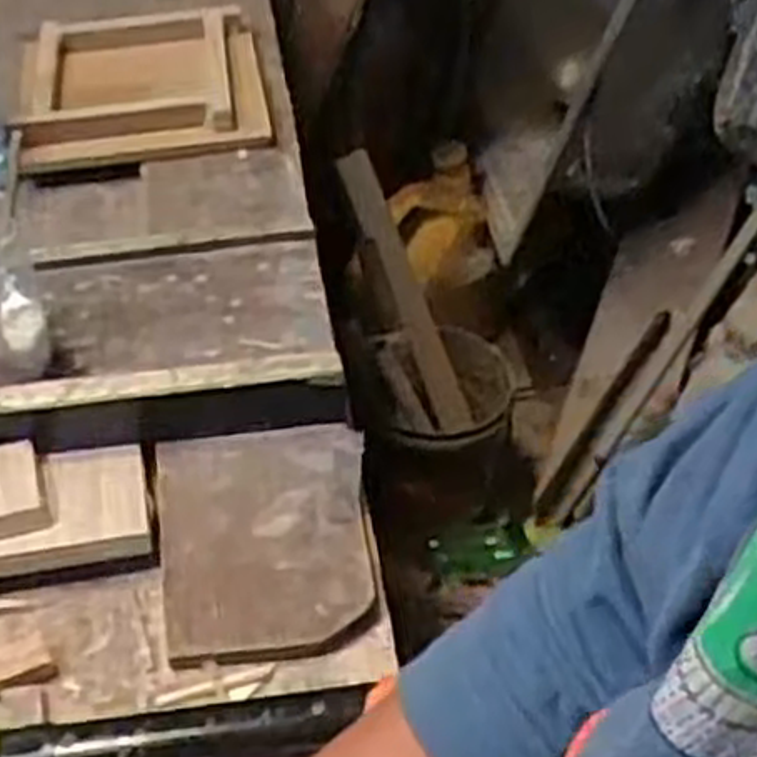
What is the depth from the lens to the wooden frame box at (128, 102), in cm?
89.5
